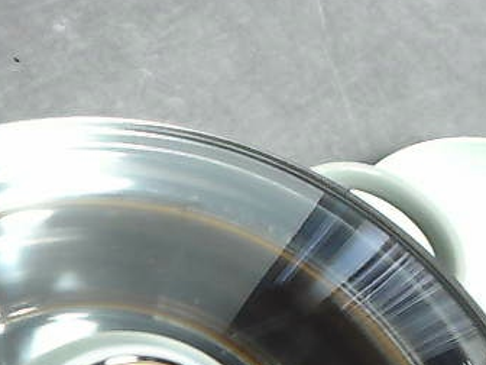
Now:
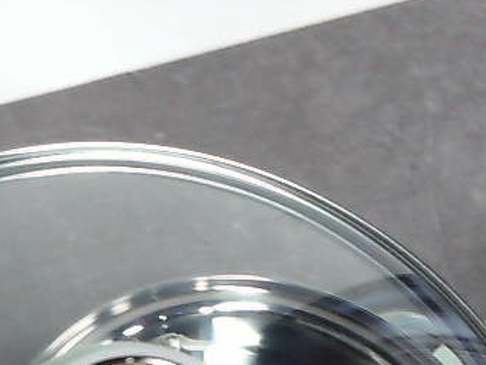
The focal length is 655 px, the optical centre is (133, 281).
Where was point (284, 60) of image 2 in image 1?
out of view
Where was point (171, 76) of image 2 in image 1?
out of view
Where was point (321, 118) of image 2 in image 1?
out of view
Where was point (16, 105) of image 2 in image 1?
out of view
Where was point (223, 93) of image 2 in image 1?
out of view
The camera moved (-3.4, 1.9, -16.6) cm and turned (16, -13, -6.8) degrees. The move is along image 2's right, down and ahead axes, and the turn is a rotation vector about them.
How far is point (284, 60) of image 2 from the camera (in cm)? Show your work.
In image 1: out of view, so can't triangulate
Depth ≈ 81.6 cm
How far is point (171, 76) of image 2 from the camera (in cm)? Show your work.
In image 1: out of view, so can't triangulate
Depth ≈ 79.9 cm
